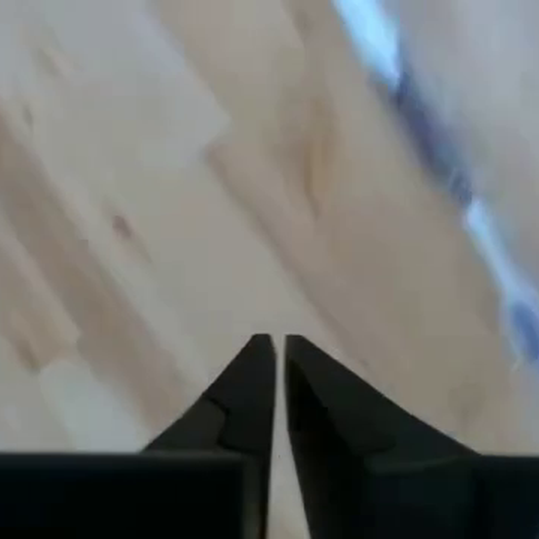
lateral gap to the toothbrush at (533, 330): right 9.7 cm
axial distance tip to the toothbrush at (533, 330): 5.9 cm
